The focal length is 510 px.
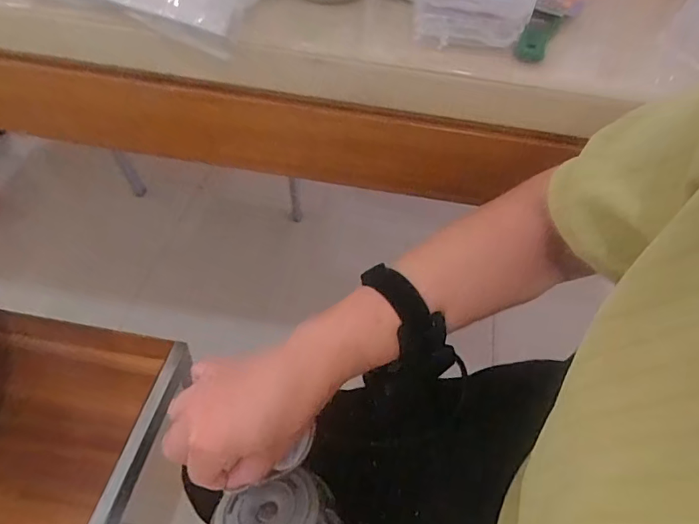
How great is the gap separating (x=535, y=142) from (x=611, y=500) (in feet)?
0.86

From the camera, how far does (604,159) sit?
28.2 cm

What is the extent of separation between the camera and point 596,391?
0.24m

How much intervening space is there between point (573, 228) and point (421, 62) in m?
0.16

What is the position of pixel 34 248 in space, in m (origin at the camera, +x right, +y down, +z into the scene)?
(-0.874, -0.041, 1.479)

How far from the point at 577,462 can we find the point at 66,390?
0.52 meters

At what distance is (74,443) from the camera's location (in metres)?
0.53

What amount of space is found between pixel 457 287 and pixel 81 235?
4.812 feet

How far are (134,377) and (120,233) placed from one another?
3.717 feet

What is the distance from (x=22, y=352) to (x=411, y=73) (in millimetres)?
520

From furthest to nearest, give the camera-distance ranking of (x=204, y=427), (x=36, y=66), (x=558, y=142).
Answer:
1. (x=36, y=66)
2. (x=558, y=142)
3. (x=204, y=427)

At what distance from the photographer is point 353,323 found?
1.055 feet

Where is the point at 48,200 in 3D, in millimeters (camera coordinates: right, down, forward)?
(-818, -169, 1443)

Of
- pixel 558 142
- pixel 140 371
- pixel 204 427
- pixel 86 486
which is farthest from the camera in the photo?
pixel 140 371

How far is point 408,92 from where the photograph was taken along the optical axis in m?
0.37

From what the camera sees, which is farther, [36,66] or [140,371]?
[140,371]

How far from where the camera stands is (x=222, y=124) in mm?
427

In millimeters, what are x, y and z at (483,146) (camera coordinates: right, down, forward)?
(109, -93, 398)

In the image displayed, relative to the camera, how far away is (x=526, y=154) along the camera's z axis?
39.6 cm

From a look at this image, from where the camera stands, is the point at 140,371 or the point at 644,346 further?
the point at 140,371

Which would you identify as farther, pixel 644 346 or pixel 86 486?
pixel 86 486

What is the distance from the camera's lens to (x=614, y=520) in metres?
0.22

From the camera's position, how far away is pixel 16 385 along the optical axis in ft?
1.86
